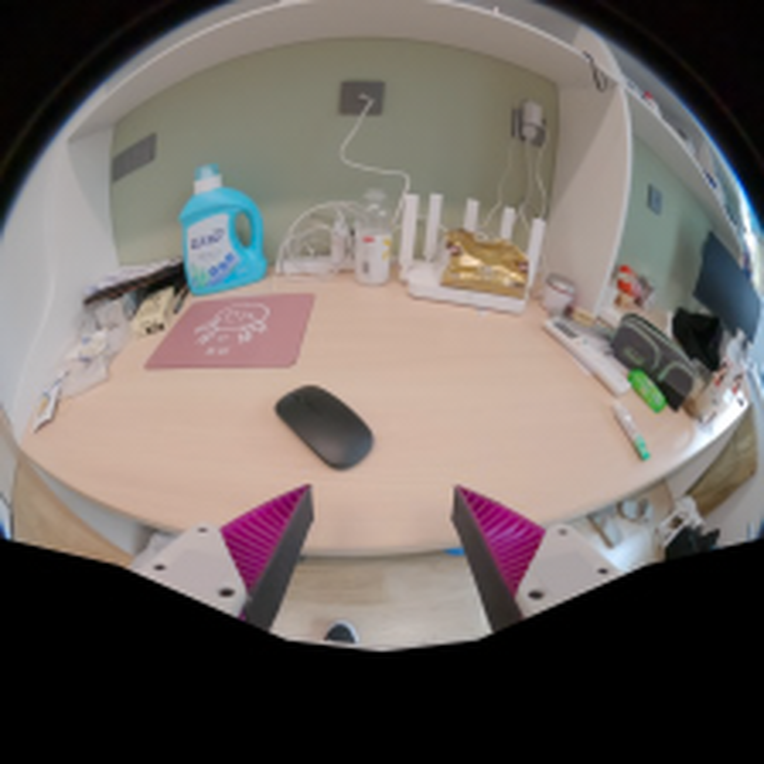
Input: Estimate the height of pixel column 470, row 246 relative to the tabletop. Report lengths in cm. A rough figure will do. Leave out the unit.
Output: 11
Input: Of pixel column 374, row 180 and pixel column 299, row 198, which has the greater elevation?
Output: pixel column 374, row 180
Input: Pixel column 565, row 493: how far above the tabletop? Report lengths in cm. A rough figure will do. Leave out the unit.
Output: 0
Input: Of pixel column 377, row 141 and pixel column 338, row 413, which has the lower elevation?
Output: pixel column 338, row 413
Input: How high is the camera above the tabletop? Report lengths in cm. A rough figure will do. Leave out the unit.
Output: 24
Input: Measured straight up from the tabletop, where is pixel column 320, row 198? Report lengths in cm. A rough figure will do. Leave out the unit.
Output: 16
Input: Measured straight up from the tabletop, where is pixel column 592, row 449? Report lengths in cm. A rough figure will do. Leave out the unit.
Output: 0
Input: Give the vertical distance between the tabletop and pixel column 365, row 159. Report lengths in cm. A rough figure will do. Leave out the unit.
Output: 25
